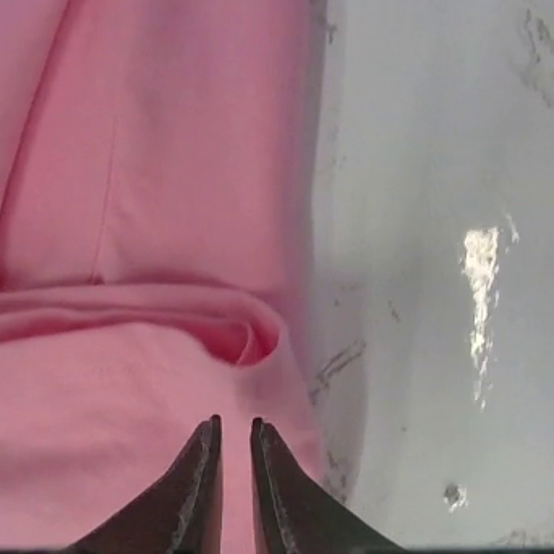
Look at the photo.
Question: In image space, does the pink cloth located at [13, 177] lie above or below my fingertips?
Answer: Above

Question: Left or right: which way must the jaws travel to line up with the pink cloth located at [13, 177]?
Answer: Left

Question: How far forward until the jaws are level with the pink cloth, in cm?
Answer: About 8.1 cm

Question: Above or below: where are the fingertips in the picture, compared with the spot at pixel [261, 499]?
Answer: Above

